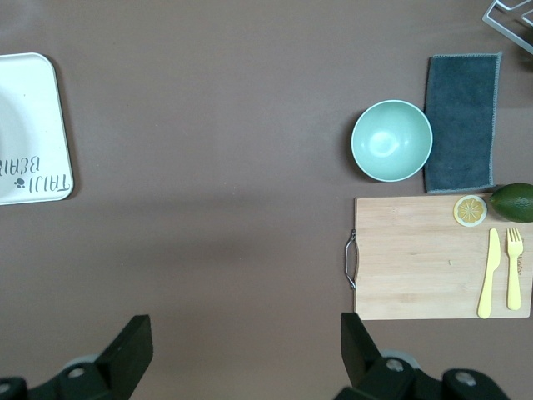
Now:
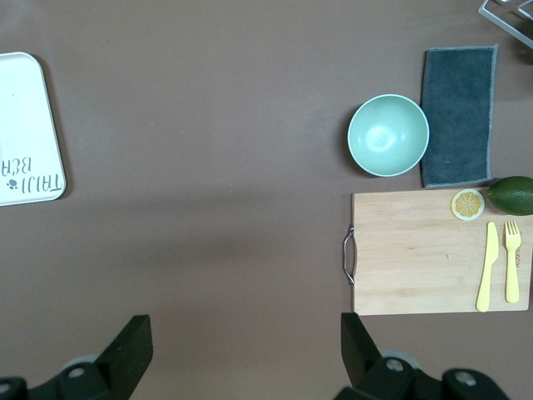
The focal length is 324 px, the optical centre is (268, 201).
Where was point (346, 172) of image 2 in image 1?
[349, 177]
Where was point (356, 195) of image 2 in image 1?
[358, 199]
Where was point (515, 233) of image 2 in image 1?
[517, 240]
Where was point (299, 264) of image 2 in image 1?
[301, 267]
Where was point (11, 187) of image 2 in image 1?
[18, 186]
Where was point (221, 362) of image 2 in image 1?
[221, 363]
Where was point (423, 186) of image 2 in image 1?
[426, 191]
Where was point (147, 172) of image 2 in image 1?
[152, 174]
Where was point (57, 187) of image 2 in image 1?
[64, 188]
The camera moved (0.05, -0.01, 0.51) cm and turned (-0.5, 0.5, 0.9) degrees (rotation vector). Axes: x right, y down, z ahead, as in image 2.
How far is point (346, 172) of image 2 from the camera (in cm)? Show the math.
In image 1: (349, 177)
Lens distortion: small
Corrected for the turn = (349, 177) rotated by (0.5, -0.5, -0.9) degrees = (346, 173)
Parallax in y = 173 - 172 = 1 px, too small to triangulate
Estimated depth ~ 58.7 cm
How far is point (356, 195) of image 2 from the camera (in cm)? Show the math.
In image 1: (358, 199)
Lens distortion: small
Corrected for the turn = (358, 199) rotated by (0.5, -0.5, -0.9) degrees = (355, 195)
Parallax in x = 355 - 356 = -1 px, too small to triangulate
Estimated depth ~ 58.2 cm
